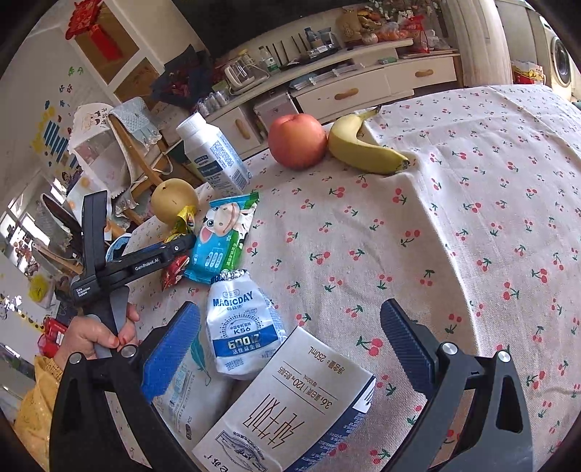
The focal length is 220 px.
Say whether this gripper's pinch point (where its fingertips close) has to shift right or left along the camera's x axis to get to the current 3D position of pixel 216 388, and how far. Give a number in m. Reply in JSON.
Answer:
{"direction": "left", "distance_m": 0.058}

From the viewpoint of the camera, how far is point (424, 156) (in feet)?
0.620

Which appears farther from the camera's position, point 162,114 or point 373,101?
point 162,114

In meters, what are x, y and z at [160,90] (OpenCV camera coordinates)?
(-0.826, -0.940, 0.988)

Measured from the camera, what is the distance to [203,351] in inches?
6.13

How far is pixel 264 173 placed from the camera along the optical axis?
32.8 centimetres

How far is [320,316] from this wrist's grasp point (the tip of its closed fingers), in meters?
0.040

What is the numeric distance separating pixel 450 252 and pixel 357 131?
0.676 ft

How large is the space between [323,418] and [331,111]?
1.331m

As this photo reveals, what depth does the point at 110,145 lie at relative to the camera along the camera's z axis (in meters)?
0.942

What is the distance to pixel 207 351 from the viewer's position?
0.154 metres

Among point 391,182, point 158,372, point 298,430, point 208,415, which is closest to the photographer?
point 158,372

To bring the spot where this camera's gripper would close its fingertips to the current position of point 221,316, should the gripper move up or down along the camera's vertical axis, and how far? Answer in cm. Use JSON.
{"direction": "down", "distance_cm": 2.1}

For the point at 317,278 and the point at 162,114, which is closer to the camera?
the point at 317,278

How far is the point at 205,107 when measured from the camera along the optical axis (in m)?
1.054

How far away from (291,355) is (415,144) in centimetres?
24.7

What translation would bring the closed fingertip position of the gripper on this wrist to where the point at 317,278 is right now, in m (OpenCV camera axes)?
(0.020, -0.006, 0.050)

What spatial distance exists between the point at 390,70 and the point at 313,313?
1.365 meters

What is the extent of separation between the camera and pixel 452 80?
0.868 m

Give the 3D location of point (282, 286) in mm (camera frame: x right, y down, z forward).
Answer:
(-8, 40, 191)

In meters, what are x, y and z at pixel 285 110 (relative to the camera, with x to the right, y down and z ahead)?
(-0.036, -0.714, 1.087)

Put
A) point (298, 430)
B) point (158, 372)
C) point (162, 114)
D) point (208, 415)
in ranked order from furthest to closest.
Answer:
point (162, 114) > point (208, 415) > point (298, 430) > point (158, 372)

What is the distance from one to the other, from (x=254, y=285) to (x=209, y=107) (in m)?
1.274

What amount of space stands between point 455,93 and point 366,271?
0.371 m

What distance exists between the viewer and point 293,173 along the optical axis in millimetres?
290

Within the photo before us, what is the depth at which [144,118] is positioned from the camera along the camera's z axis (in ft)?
3.376

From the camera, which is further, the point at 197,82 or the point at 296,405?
the point at 197,82
